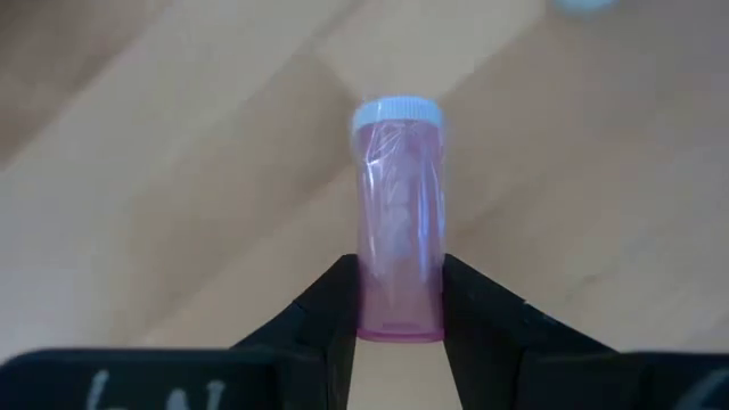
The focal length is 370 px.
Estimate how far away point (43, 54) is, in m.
0.151
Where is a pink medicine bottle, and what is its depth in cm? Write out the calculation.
Location: (399, 216)
Opposite edges: (397, 97), (403, 341)
Apparent size = √((403 - 397)² + (341 - 97)²) = 244 px
Physical size ≈ 6.2 cm
Depth = focal length · physical size / apparent size = 370 · 6.2 / 244 = 9.4 cm
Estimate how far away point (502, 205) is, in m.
0.147
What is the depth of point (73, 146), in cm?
15.6
